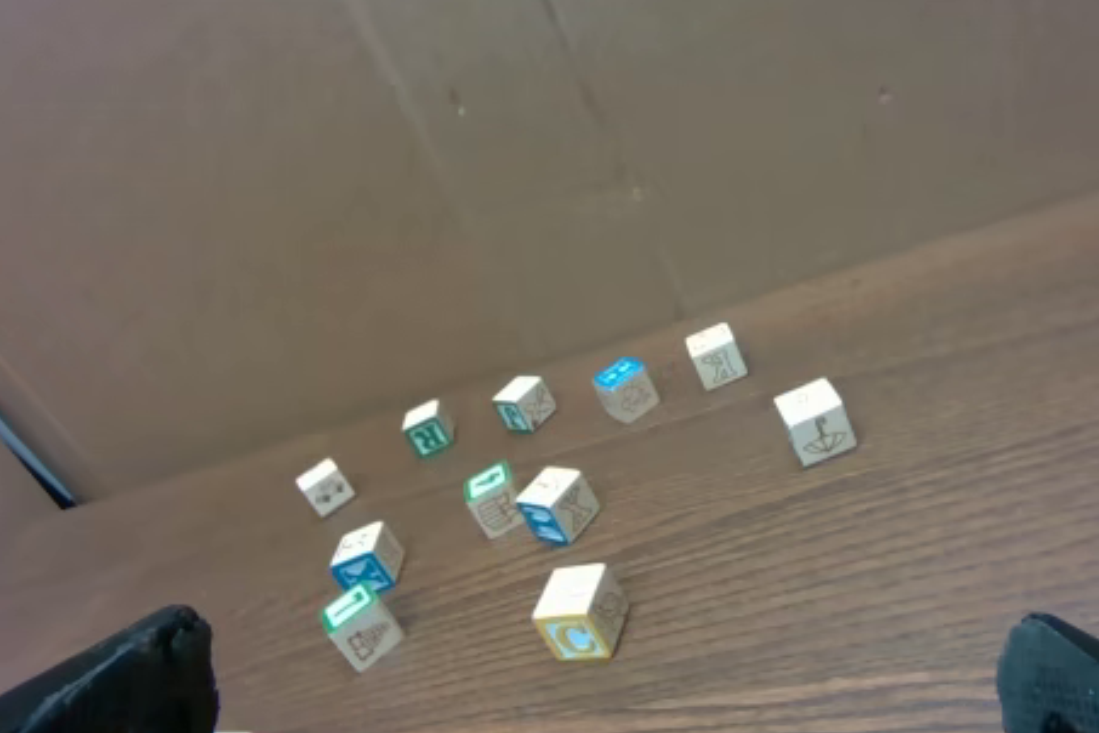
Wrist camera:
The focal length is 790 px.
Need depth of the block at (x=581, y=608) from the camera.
~35.0 cm

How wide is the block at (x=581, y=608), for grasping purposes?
~4.4 cm

